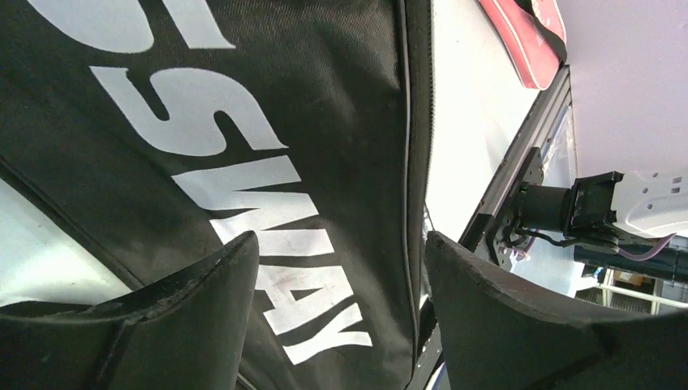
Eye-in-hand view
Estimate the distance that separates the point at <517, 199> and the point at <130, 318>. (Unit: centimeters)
Around 51.3cm

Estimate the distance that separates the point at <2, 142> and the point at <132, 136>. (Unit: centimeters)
Around 4.1cm

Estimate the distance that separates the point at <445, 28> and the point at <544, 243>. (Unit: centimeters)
Around 48.6cm

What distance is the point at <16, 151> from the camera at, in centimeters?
Around 12.8cm

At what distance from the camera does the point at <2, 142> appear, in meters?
Around 0.125m

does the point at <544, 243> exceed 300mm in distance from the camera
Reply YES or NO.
YES

